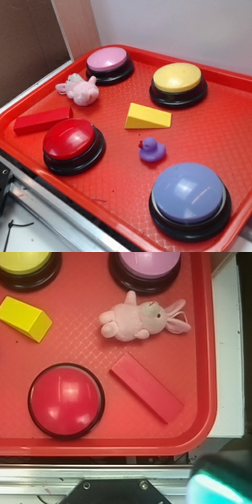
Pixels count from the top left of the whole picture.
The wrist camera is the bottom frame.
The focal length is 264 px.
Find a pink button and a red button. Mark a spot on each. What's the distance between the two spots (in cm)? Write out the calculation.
Pink button: at (148, 252), depth ≈ 28.8 cm
Red button: at (65, 400), depth ≈ 27.9 cm
Offset across the image ≈ 18.9 cm
Depth offset = 28.8 - 27.9 = 0.9 cm
Total distance = √(offset across the image² + depth offset²) = √(18.9² + 0.9²) = 18.9 cm
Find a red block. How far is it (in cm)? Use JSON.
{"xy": [148, 388], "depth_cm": 30.4}
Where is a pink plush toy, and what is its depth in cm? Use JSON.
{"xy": [138, 318], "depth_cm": 30.1}
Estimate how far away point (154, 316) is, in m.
0.299
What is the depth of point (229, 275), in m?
0.330
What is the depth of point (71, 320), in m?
0.320
